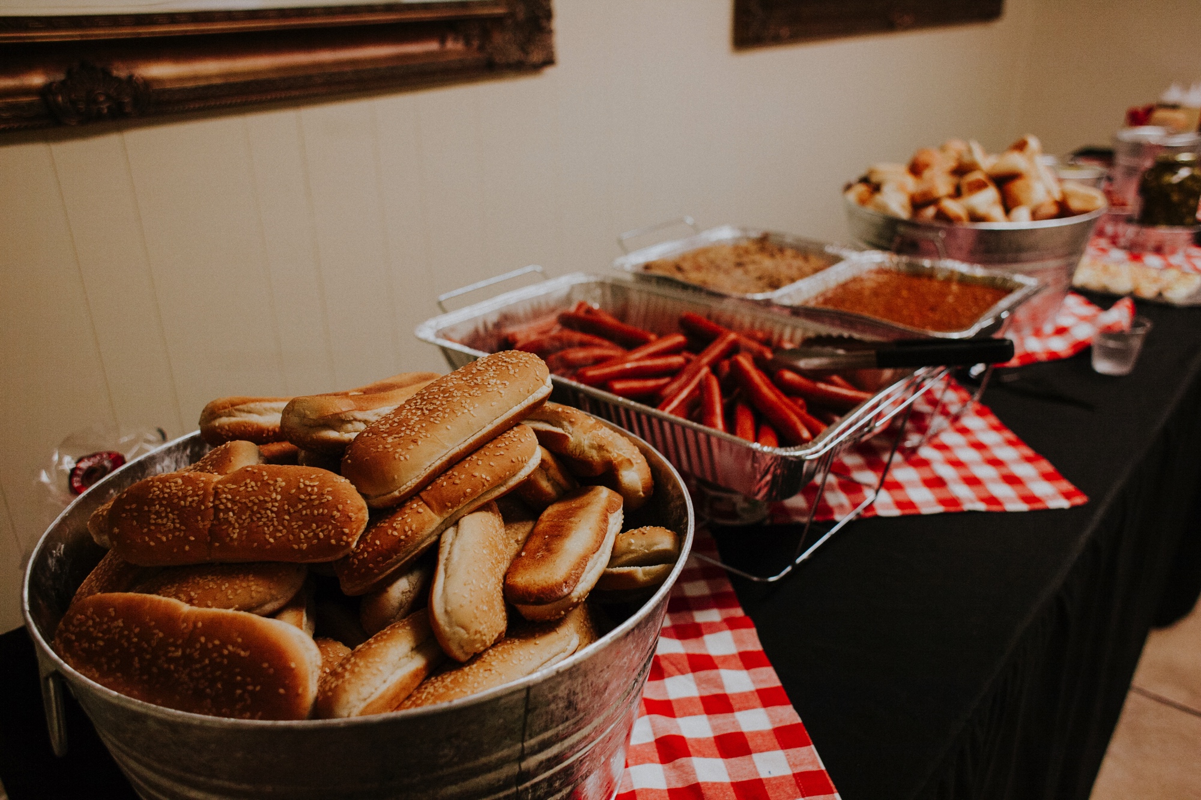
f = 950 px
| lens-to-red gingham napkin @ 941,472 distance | 1079 millimetres |
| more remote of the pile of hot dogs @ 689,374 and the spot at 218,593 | The pile of hot dogs @ 689,374 |
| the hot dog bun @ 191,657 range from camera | 510 millimetres |
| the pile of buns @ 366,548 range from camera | 570 millimetres |
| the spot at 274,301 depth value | 1435 millimetres |
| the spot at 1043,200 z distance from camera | 1490 millimetres |
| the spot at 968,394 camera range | 1271 millimetres |
